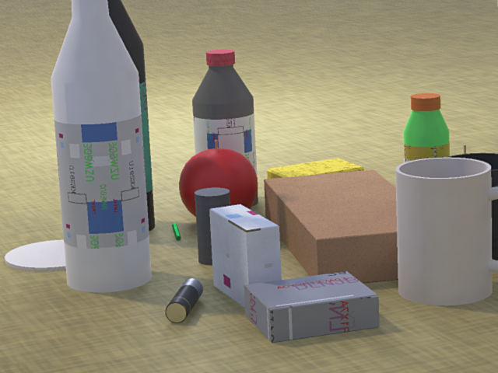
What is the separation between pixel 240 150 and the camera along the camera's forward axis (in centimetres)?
155.7

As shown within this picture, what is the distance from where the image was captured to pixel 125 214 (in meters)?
1.298

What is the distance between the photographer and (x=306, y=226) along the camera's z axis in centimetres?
132.3

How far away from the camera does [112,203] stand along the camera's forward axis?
129.0 cm

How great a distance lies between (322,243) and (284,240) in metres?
0.149

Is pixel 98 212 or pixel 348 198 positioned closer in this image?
pixel 98 212

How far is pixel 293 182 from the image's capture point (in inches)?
58.65

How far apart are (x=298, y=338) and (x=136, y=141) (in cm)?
24.8

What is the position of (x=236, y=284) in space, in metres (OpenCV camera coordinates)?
(-0.011, 0.083, 1.257)

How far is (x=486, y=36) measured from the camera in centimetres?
272.6

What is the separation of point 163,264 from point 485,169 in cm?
32.0

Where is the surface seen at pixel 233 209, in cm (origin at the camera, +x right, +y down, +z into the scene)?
(-1.3, 2.0, 128.7)

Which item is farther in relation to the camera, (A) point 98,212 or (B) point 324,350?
(A) point 98,212

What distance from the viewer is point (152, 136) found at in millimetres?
1970

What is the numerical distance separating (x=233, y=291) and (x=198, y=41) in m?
1.614

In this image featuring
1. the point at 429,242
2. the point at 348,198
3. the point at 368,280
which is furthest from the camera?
the point at 348,198

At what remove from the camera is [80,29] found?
1.273 m
